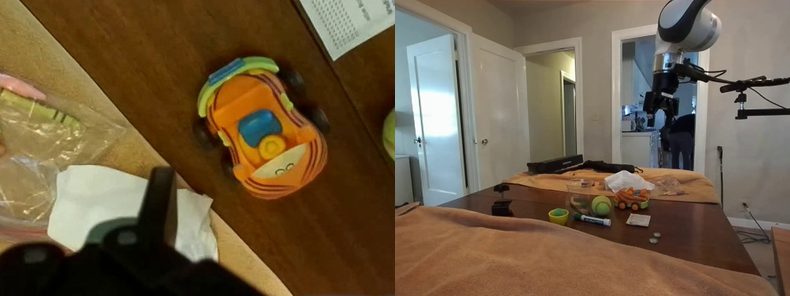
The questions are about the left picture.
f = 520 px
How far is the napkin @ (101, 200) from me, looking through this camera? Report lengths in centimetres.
43.3 centimetres
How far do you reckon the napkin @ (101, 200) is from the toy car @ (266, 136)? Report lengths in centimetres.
14.6 centimetres
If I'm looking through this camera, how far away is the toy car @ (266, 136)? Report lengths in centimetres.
40.5 centimetres
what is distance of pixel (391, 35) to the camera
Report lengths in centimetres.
42.1 centimetres
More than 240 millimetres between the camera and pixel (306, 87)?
Yep
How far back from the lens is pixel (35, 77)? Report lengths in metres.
0.418 metres
